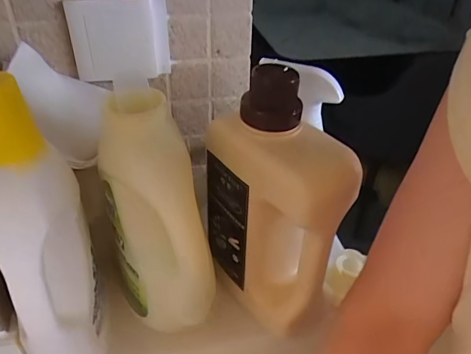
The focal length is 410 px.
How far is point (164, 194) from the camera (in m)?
0.36
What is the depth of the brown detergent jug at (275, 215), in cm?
41.4
